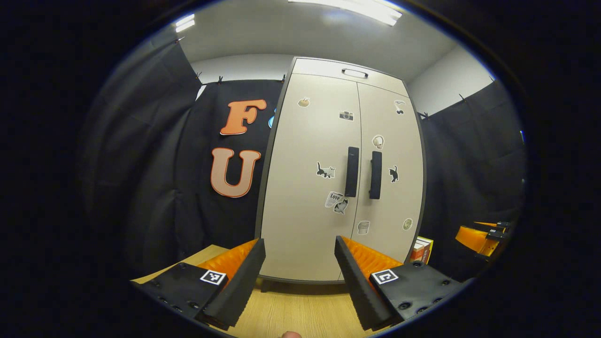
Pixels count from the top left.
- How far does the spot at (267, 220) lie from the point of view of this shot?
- 385 millimetres
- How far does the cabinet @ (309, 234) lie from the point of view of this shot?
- 377 millimetres
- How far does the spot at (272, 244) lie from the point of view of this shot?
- 375 millimetres
